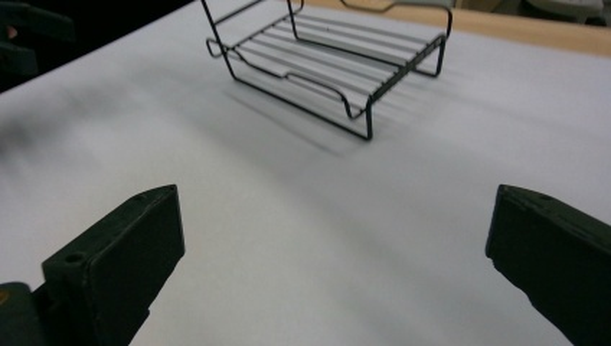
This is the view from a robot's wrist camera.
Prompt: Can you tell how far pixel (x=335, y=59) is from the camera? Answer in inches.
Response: 14.0 inches

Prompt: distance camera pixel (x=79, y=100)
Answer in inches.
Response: 16.0 inches

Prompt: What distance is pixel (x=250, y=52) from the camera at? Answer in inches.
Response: 16.0 inches

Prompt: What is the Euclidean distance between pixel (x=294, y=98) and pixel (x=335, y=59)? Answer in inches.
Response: 3.1 inches

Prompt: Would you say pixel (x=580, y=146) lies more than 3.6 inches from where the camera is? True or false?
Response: true

